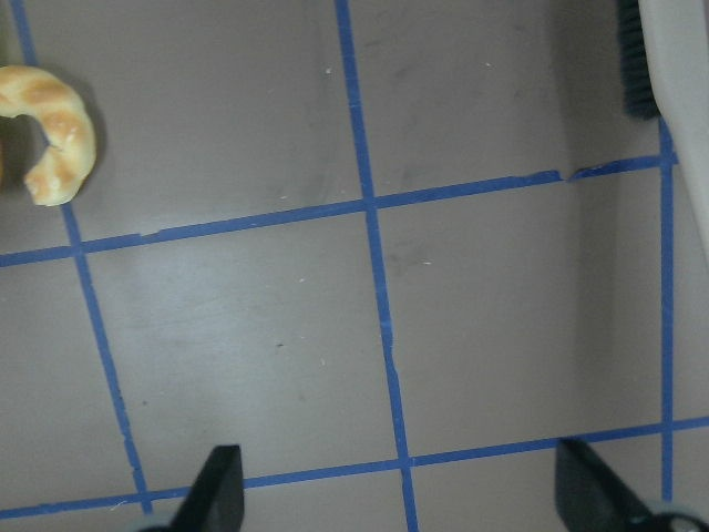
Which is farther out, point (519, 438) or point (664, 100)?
point (519, 438)
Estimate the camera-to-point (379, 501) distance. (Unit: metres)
0.480 meters
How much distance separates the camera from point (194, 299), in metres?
0.436 meters
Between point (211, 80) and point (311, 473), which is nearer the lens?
point (211, 80)
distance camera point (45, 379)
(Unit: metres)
0.453 meters
